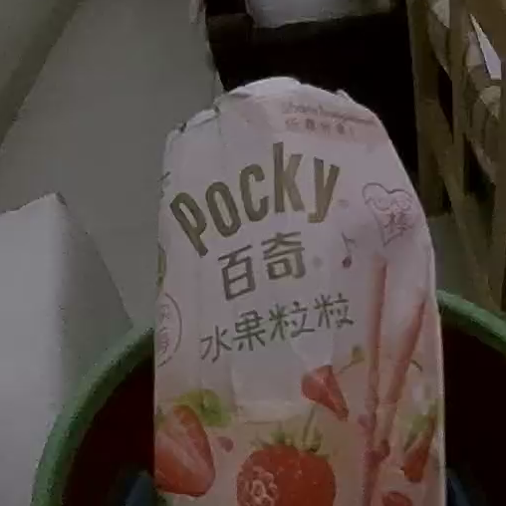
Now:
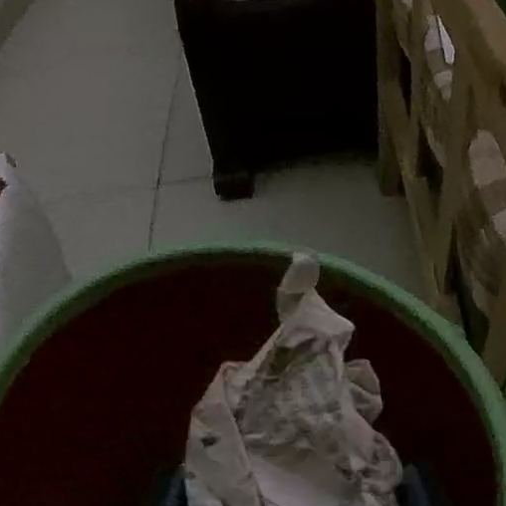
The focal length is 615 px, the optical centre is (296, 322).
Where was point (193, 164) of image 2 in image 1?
hidden
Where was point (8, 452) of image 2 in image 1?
[86, 496]
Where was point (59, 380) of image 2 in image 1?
[134, 421]
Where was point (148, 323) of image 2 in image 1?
hidden
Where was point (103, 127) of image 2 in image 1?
[141, 162]
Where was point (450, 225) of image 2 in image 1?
out of view
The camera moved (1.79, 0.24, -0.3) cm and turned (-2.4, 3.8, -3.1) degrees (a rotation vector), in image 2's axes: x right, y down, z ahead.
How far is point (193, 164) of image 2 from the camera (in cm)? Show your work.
Match in image 1: hidden, so can't triangulate
Estimated depth ≈ 107.5 cm
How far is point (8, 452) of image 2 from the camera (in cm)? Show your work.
Match in image 1: (86, 496)
Lens distortion: too large to triangulate
Estimated depth ≈ 26.4 cm
